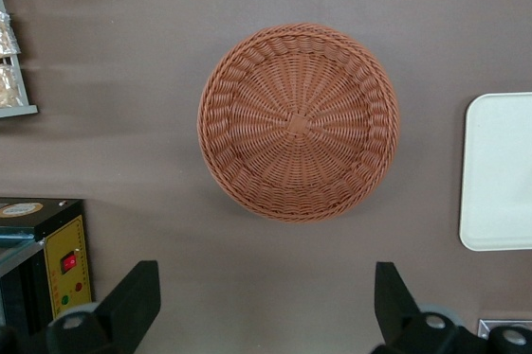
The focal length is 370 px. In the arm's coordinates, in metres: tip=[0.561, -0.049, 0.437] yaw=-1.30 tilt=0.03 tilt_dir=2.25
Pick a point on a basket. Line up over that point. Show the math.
Basket: at (298, 122)
Going straight down, the gripper lands at: (295, 135)
Gap right in the picture ≈ 0.004 m
Gap up in the picture ≈ 0.020 m
Picture right, in the arm's axes = (cos(yaw), sin(yaw)) = (cos(-1.30), sin(-1.30)) = (0.267, -0.964)
Picture up, in the arm's axes = (-sin(yaw), cos(yaw)) = (0.964, 0.267)
Move = gap right · picture right + gap up · picture up = 0.004 · (0.267, -0.964) + 0.020 · (0.964, 0.267) = (0.020, 0.001) m
New position = tip + move = (0.561, -0.049) + (0.020, 0.001) = (0.581, -0.048) m
Distance to move = √(0.020² + 0.001²) = 0.02002 m
Already lined up (within 0.02 m)? 0.02002 ≥ 0.02, so no
